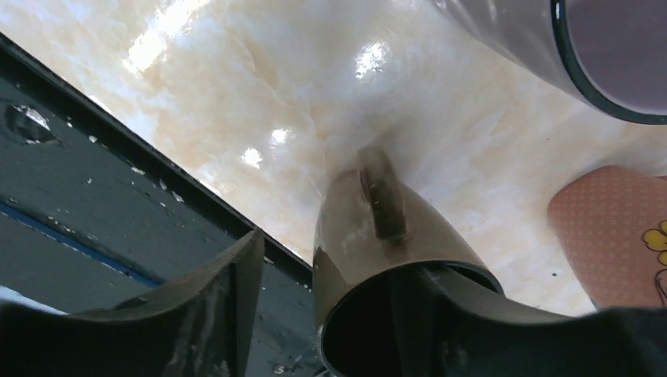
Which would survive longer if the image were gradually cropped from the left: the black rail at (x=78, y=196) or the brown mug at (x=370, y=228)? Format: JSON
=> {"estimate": "the brown mug"}
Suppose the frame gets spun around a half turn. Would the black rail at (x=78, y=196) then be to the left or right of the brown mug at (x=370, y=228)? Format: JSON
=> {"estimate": "right"}
